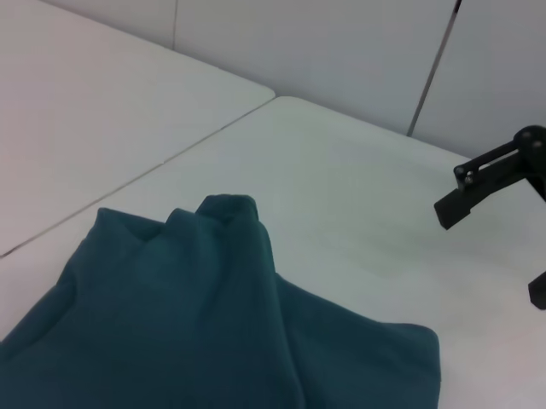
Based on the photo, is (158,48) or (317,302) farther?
(158,48)

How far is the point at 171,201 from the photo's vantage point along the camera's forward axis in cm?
46.8

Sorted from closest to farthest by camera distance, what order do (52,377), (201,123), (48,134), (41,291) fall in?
1. (52,377)
2. (41,291)
3. (48,134)
4. (201,123)

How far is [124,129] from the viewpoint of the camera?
1.858ft

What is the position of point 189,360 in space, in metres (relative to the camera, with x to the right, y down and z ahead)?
(-0.048, 0.095, 0.324)

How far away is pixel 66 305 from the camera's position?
342 millimetres

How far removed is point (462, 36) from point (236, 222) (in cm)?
38.4

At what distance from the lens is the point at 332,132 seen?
65.7 centimetres

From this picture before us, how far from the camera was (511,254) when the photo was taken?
495mm

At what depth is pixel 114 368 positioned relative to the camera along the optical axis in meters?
0.310

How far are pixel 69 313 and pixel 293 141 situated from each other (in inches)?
13.89

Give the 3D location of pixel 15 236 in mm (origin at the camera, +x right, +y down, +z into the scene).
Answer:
(-188, 21, 393)

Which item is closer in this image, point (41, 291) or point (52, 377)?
point (52, 377)

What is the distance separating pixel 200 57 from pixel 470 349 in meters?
0.589

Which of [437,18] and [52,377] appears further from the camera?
[437,18]

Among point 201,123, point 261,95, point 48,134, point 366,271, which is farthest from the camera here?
point 261,95

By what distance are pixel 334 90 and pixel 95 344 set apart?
0.511 meters

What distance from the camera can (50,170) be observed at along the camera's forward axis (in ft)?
1.550

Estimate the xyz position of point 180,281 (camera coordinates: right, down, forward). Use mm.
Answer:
(-63, 53, 377)

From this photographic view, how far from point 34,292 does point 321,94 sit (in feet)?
1.630

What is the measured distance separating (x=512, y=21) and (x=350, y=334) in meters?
0.439

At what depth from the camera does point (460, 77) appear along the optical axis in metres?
0.642

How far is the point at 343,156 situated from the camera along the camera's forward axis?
607 millimetres
